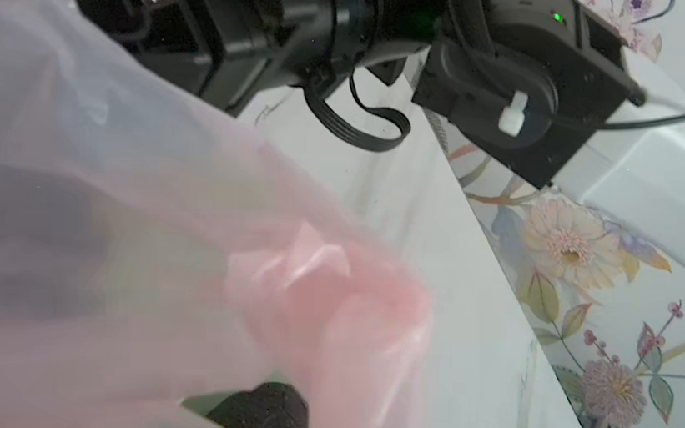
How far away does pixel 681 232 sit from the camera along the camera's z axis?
237 millimetres

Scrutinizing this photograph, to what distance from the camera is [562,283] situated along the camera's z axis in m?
0.783

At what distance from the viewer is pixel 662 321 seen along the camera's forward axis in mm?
720

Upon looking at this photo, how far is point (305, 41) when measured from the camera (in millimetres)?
178

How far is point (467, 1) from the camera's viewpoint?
20.3 cm

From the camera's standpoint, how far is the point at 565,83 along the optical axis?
21.1 centimetres

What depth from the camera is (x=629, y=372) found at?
76.0 cm

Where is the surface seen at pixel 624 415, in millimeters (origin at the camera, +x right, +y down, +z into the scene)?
(387, 254, 777)

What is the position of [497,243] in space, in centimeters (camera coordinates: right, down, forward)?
(23.0, 3.6, 82.2)

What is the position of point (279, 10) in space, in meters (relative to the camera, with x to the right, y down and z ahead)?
(-0.017, -0.054, 0.156)

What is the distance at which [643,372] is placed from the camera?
749mm

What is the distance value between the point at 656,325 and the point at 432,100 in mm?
648

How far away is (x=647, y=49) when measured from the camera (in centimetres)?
65.3
